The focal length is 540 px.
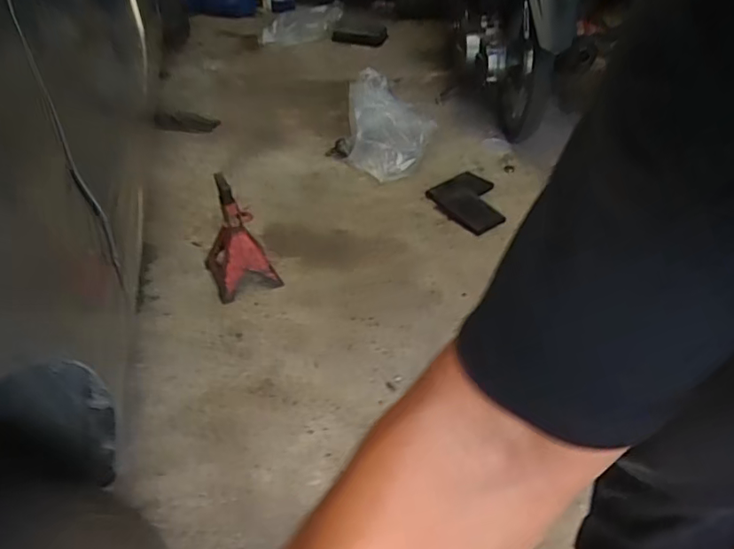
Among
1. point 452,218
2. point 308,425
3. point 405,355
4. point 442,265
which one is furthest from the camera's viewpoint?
point 452,218

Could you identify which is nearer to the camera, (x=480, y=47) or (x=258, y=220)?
(x=258, y=220)

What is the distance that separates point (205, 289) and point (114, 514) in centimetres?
97.4

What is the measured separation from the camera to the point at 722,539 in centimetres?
55.0

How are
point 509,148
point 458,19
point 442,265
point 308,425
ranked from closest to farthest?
point 308,425, point 442,265, point 509,148, point 458,19

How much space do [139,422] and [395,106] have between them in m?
1.37

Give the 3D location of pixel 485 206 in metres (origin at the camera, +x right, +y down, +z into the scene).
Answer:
(0.375, -0.215, 1.725)

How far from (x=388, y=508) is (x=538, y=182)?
178.6 cm

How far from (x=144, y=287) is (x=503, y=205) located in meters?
1.10

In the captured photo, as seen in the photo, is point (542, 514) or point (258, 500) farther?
point (258, 500)

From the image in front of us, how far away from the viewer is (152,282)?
56.92 inches

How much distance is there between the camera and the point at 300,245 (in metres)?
1.57

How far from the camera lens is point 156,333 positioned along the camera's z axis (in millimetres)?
1312

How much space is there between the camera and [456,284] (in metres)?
1.44

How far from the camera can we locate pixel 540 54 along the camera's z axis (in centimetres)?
178.9

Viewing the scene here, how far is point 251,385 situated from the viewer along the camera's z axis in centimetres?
120.4

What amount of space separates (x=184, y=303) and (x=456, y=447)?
1255mm

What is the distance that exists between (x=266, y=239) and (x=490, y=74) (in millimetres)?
1103

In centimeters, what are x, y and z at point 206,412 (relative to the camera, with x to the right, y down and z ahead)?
(-33.7, 29.1, 114.8)

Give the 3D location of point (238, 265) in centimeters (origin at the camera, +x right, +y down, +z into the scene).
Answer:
(-32.9, -2.4, 138.9)

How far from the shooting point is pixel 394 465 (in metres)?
0.24

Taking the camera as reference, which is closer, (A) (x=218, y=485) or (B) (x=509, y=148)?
(A) (x=218, y=485)

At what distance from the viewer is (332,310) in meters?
1.38
